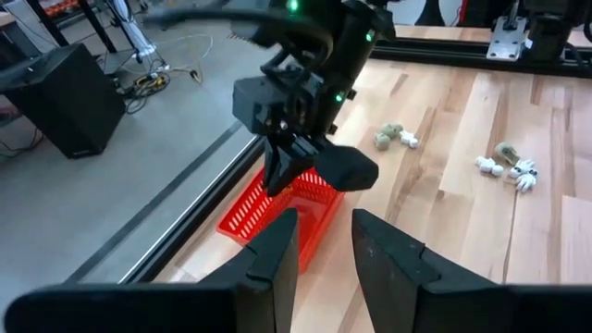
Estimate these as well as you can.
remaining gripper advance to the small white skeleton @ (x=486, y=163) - 28cm
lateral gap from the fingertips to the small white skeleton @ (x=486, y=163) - 24cm right
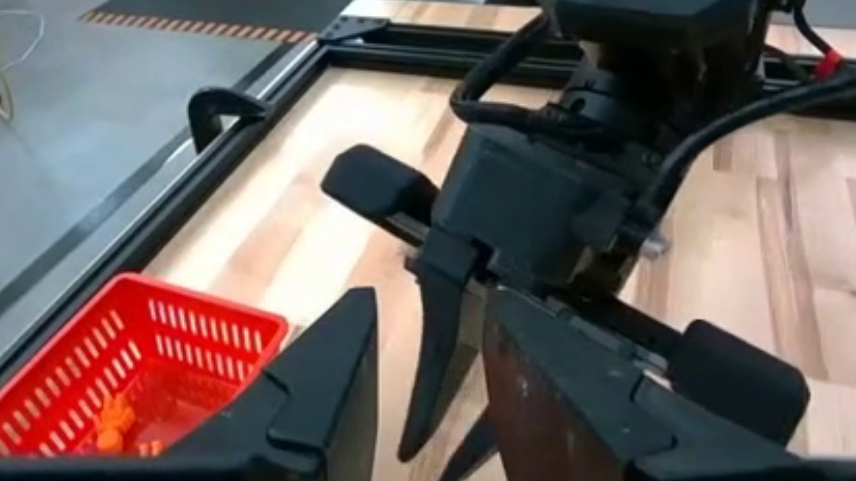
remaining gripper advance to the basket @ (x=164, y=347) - 24cm
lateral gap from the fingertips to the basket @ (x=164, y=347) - 13cm left
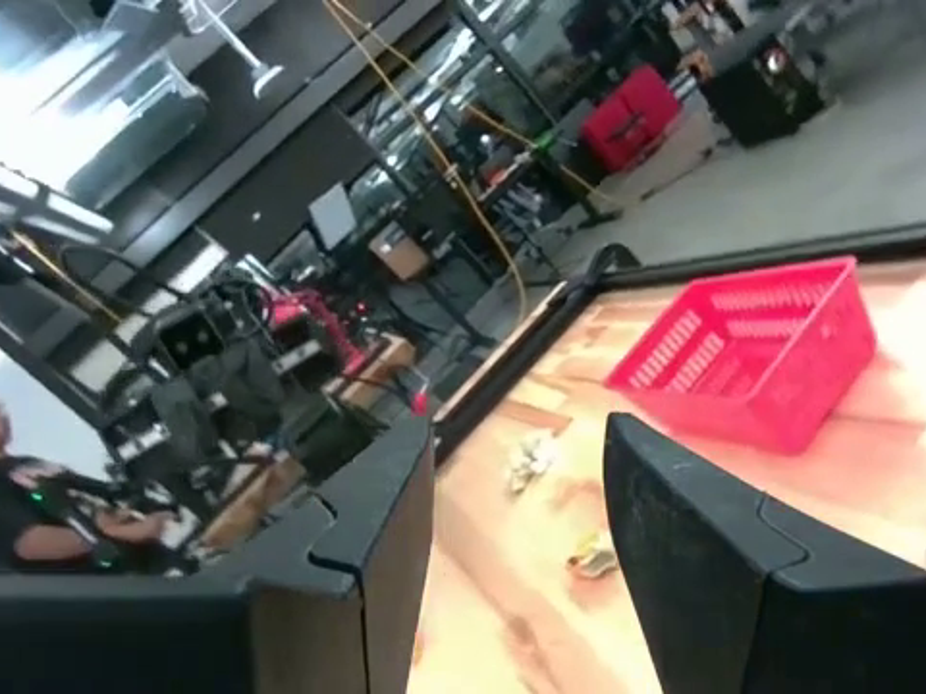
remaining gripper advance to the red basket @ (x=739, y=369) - 32cm
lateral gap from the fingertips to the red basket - 18cm right
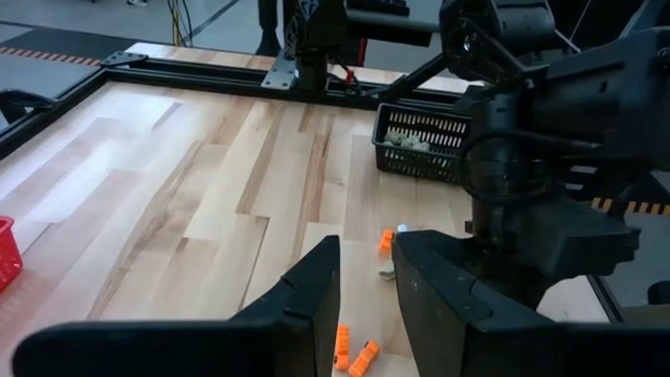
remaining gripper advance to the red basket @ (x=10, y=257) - 17cm
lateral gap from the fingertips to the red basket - 31cm left
